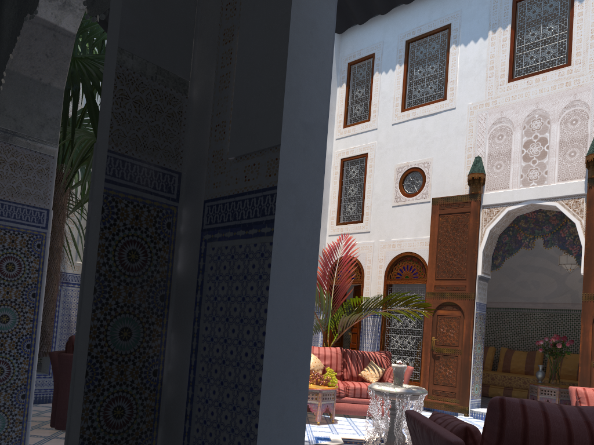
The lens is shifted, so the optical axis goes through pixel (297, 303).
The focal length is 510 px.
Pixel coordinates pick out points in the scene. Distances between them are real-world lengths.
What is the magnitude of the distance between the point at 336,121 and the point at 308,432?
4944 millimetres

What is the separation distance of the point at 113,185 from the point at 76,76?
5.52ft

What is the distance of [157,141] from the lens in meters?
1.55

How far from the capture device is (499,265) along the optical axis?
230 inches

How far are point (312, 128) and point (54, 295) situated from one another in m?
2.82

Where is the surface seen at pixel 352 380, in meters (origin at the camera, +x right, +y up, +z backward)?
(0.60, -0.85, -5.54)

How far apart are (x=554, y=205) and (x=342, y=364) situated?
2.75m

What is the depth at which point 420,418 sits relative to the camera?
1.86 m

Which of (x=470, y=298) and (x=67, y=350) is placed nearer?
(x=67, y=350)

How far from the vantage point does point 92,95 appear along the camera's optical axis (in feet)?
8.58

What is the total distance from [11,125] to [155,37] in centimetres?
105

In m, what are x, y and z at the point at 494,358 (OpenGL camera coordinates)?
(3.04, -0.86, -7.82)

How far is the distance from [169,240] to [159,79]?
0.49 m

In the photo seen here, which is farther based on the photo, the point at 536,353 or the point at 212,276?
the point at 536,353

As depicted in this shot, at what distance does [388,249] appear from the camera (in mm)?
6574

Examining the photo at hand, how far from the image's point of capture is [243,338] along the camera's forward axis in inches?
52.7

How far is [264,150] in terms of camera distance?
53.2 inches

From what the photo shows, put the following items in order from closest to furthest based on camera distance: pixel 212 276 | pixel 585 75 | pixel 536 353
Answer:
pixel 212 276 < pixel 585 75 < pixel 536 353

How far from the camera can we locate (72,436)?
4.39 feet

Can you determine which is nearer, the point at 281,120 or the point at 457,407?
the point at 281,120

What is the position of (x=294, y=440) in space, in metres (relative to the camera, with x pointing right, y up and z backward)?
(0.00, -0.31, -1.14)

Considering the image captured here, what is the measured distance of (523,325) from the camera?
7564mm

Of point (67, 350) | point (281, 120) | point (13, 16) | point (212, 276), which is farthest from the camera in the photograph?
point (67, 350)
